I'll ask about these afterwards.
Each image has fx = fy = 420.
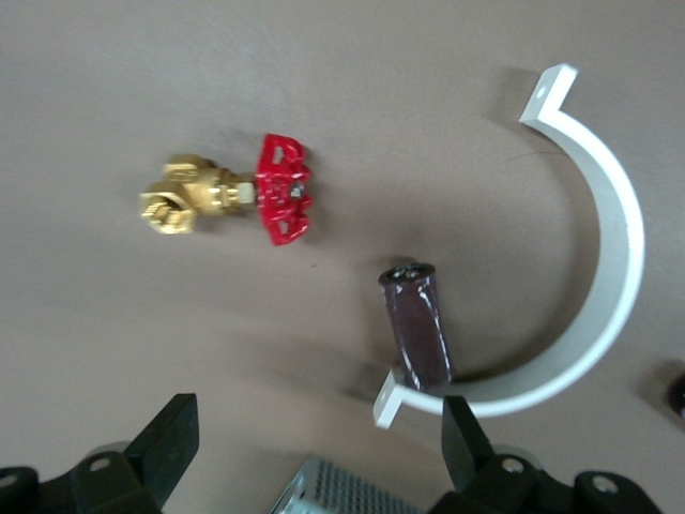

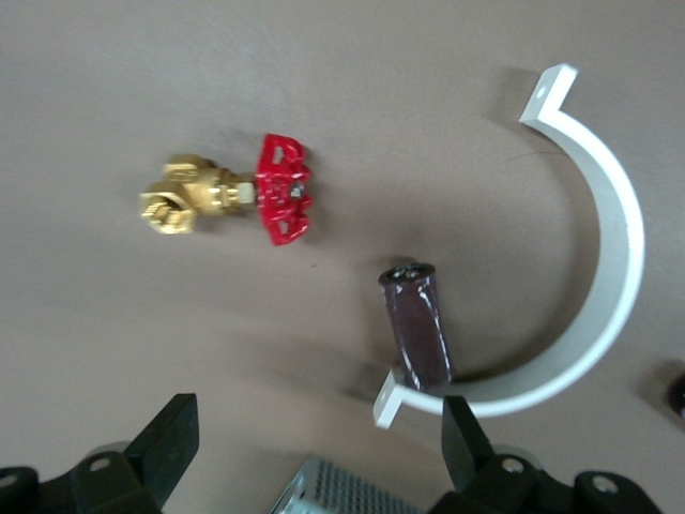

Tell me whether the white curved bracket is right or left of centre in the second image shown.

right

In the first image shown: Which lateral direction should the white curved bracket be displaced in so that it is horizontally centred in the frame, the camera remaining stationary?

left

